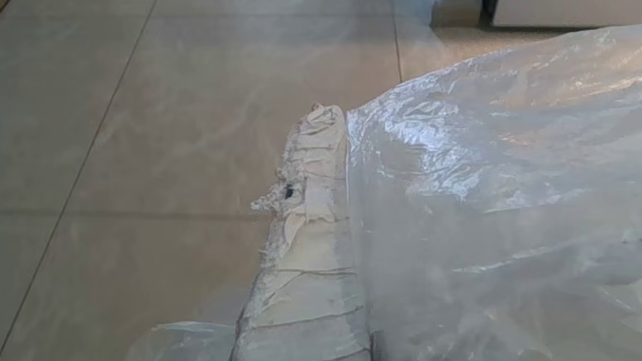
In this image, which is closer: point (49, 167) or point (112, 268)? Should be point (112, 268).
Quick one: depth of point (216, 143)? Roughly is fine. It's 1030 mm away.
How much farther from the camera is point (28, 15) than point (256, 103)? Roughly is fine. 229 mm.
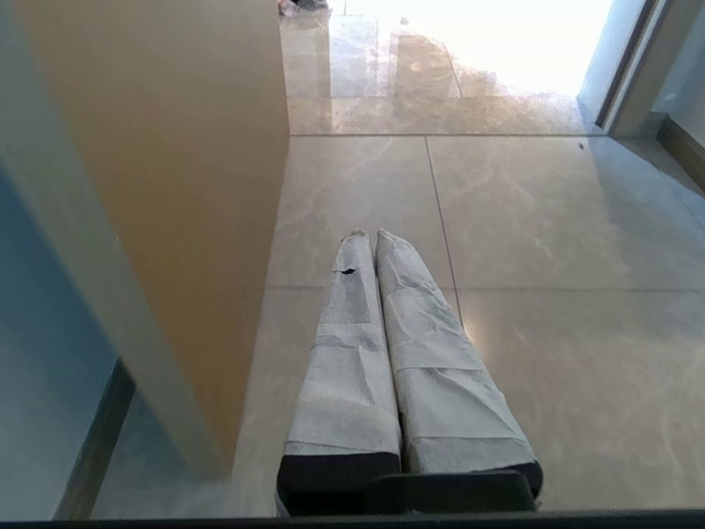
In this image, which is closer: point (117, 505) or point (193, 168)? Should be point (193, 168).
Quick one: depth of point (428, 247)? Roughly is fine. It's 1100 mm away.
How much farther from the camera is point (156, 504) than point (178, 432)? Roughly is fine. 98 mm.
